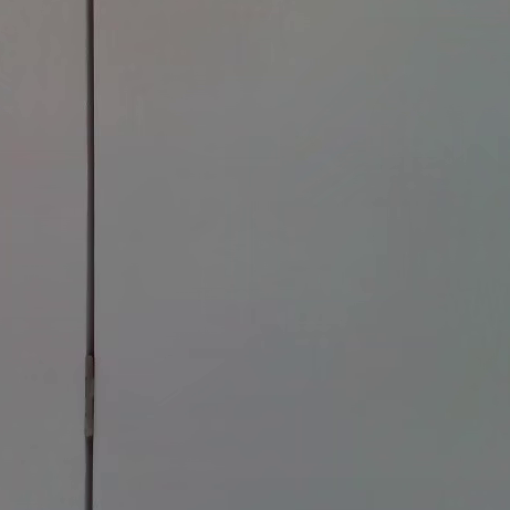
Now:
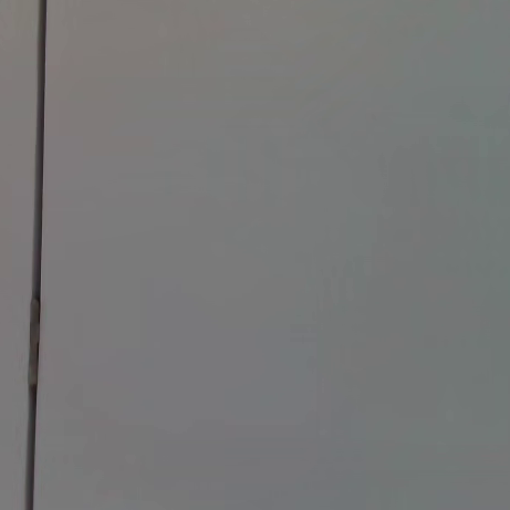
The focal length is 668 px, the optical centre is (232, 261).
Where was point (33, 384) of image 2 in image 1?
[90, 436]
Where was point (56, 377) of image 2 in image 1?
[111, 429]
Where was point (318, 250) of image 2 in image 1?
[354, 299]
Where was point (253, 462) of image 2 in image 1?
[302, 506]
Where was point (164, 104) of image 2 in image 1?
[204, 169]
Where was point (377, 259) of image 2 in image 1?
[412, 306]
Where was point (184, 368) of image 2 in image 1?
[231, 417]
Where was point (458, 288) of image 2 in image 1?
[492, 331]
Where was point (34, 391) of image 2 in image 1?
[90, 442]
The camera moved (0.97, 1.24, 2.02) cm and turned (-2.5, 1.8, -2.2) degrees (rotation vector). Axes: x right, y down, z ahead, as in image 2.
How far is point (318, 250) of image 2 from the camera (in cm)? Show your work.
In image 1: (354, 299)
Lens distortion: small
Corrected for the turn = (354, 299) rotated by (2.5, -1.8, 2.2) degrees = (331, 274)
Parallax in y = 274 - 250 = 24 px
Pixels from centre = 274 - 261 = 13 px
Depth = (focal length × move down - pixels from centre × move ahead) / parallax = (668 × 1.24 - 13 × 2.02) / 24 = (828.32 - 26.26) / 24 = 802.06 / 24 = 33.4 cm
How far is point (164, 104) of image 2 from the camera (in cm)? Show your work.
In image 1: (204, 169)
Lens distortion: small
Corrected for the turn = (204, 169) rotated by (2.5, -1.8, 2.2) degrees = (187, 137)
Parallax in y = 137 - 104 = 33 px
Pixels from centre = 137 - 261 = -124 px
Depth = (focal length × move down - pixels from centre × move ahead) / parallax = (668 × 1.24 - (-124) × 2.02) / 33 = (828.32 - (-250.48)) / 33 = 1078.8 / 33 = 32.7 cm
